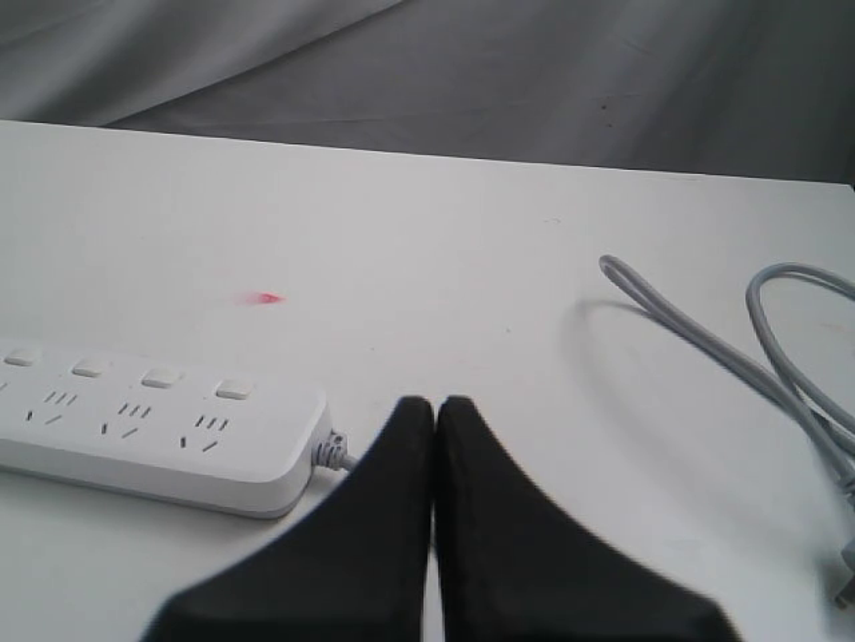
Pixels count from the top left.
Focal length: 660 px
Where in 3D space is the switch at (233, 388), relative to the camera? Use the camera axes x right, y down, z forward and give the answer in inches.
-4.0, 2.0, 13.7

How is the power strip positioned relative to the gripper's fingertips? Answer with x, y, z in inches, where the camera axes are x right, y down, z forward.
-4.3, 1.4, 7.8

